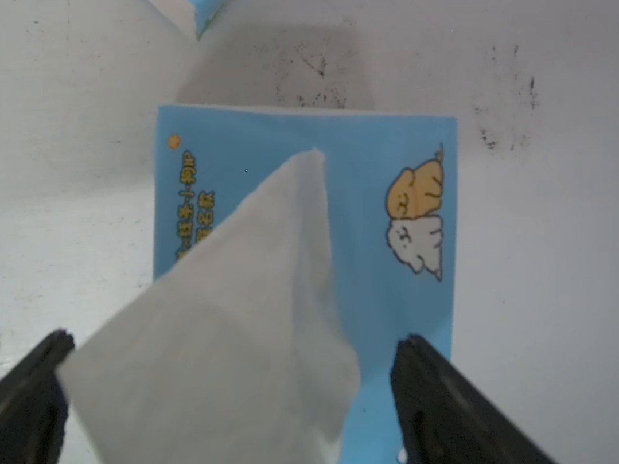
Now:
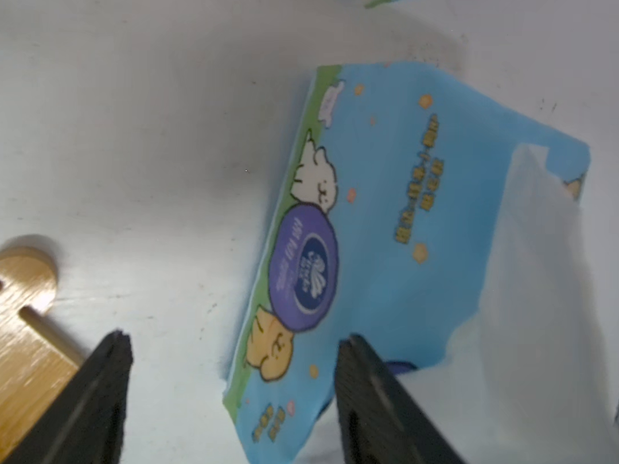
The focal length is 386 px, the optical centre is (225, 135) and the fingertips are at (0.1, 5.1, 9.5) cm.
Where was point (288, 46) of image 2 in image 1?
[140, 99]
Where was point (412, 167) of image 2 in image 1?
[177, 207]
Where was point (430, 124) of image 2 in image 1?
[185, 161]
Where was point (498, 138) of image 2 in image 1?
[280, 150]
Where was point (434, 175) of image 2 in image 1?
[205, 208]
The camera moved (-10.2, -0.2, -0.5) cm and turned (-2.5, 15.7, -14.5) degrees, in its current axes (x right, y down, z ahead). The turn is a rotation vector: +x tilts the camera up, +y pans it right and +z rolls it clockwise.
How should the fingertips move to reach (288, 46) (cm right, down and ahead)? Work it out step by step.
Same point in image 1: (140, 99)
Lens distortion: small
With the camera's turn undone = (140, 99) rotated by (2.5, -15.7, 14.5) degrees = (35, 41)
Shift in x = 35 − 288 = -253 px
Pixels from centre = 35 − 225 = -190 px
Depth = (focal length × move right − pixels from centre × move ahead) ÷ shift = (386 × (-10.2) − (-190) × (-0.5)) ÷ (-253) = (-3937.2 − 95) ÷ (-253) = -4032.2 ÷ (-253) = 15.9 cm
Right of the camera ≈ 2.6 cm
Down from the camera ≈ -3.4 cm
From the fingertips = (right, down, depth) − fingertips = (2.6, -3.4, 15.9) − (0.1, 5.1, 9.5) = (2.5, -8.5, 6.4) cm
If I closed now, would that point be between the fingertips? no
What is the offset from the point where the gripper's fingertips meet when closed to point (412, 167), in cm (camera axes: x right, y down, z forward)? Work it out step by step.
Same point in image 1: (177, 207)
Lens distortion: small
With the camera's turn undone = (177, 207) rotated by (2.5, -15.7, 14.5) degrees = (48, 166)
Shift in x = 48 − 412 = -364 px
Pixels from centre = 48 − 225 = -177 px
Depth = (focal length × move right − pixels from centre × move ahead) ÷ shift = (386 × (-10.2) − (-177) × (-0.5)) ÷ (-364) = (-3937.2 − 88.5) ÷ (-364) = -4025.7 ÷ (-364) = 11.1 cm
Right of the camera = (x − centre x) × depth ÷ focal length = (412 − 225) × 11.1 ÷ 386 = 5.4 cm
Down from the camera = (y − centre y) × depth ÷ focal length = (167 − 135) × 11.1 ÷ 386 = 0.9 cm
From the fingertips = (right, down, depth) − fingertips = (5.4, 0.9, 11.1) − (0.1, 5.1, 9.5) = (5.3, -4.2, 1.6) cm
If I closed now, would that point be between the fingertips? no
